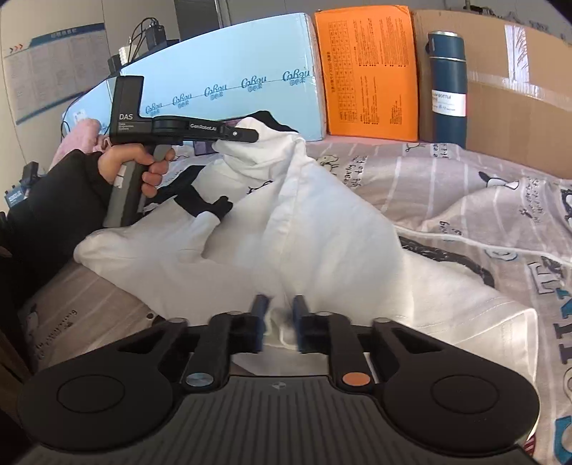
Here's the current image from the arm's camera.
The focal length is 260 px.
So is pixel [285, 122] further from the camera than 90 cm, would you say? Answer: nope
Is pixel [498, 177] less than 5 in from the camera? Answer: nope
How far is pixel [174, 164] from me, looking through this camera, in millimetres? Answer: 511 mm
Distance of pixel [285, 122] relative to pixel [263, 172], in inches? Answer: 11.2 in
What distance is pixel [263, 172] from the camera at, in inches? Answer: 11.0 in
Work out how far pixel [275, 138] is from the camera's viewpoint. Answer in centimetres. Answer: 27.6 cm
